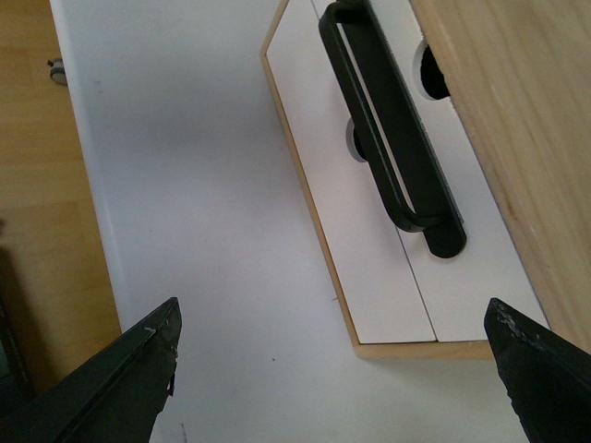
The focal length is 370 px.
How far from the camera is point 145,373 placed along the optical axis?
0.079 meters

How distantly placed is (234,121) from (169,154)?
7.8 centimetres

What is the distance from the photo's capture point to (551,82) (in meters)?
0.242

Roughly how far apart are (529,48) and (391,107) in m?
0.106

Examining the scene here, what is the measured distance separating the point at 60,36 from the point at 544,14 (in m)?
0.411

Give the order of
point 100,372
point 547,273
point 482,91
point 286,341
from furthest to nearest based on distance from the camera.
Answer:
1. point 286,341
2. point 482,91
3. point 547,273
4. point 100,372

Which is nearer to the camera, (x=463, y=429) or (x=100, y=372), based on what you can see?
(x=100, y=372)

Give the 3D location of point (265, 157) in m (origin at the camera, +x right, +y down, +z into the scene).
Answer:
(-0.032, -0.071, 0.383)

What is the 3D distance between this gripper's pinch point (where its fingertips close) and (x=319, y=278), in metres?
0.265

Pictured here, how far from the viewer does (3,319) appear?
0.767 meters

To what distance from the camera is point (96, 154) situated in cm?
31.7

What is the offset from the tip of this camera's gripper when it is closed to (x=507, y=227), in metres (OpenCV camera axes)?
(0.103, -0.022, 0.091)

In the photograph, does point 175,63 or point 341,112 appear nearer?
point 341,112

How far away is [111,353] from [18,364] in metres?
0.889

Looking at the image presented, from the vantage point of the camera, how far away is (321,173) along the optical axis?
34.6cm

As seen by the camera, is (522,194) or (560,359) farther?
(522,194)

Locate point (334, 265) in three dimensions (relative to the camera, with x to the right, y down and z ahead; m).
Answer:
(0.037, 0.038, 0.356)

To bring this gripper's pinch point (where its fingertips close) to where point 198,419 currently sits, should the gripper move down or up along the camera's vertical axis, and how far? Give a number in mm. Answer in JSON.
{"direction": "down", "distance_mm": 129}

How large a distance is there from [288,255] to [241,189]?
3.11 inches

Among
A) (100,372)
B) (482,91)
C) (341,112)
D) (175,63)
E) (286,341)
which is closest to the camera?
(100,372)

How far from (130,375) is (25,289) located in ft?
3.456

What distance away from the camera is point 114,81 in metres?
0.343

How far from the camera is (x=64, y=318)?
0.920 meters

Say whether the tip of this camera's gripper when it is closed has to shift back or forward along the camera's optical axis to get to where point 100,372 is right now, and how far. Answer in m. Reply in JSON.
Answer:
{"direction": "back", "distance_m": 0.031}

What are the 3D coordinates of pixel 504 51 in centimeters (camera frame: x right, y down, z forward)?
(13.1, -11.0, 22.9)

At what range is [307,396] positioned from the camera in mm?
324

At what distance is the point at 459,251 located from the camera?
217 millimetres
